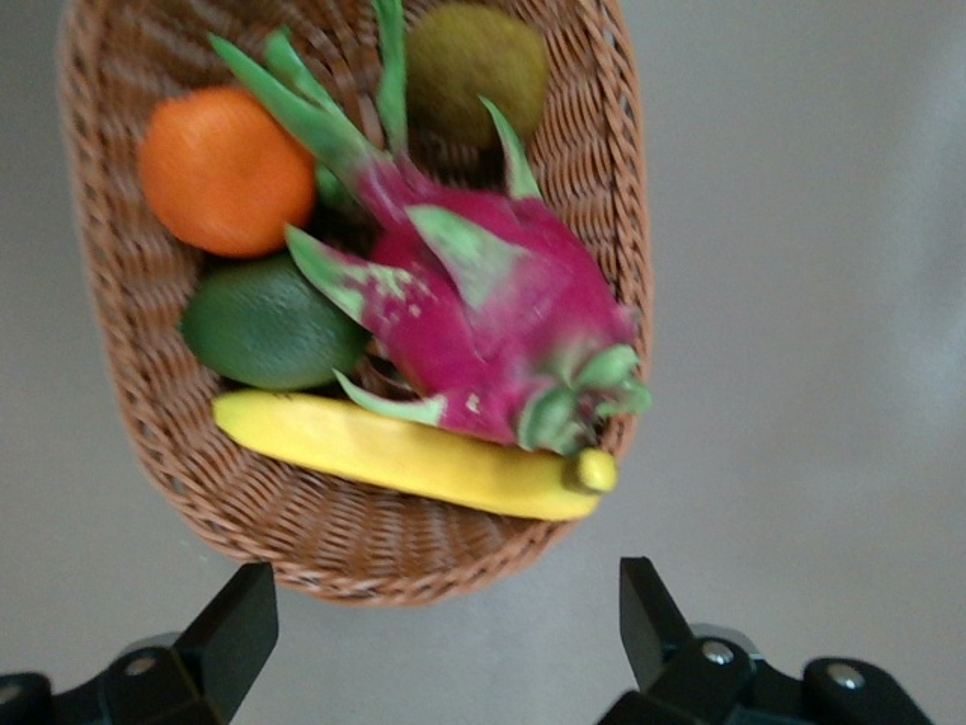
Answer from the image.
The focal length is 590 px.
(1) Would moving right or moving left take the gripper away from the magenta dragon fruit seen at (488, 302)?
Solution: left
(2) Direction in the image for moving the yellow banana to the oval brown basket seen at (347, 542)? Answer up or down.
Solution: down
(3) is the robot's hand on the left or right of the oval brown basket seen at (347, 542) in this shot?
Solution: right
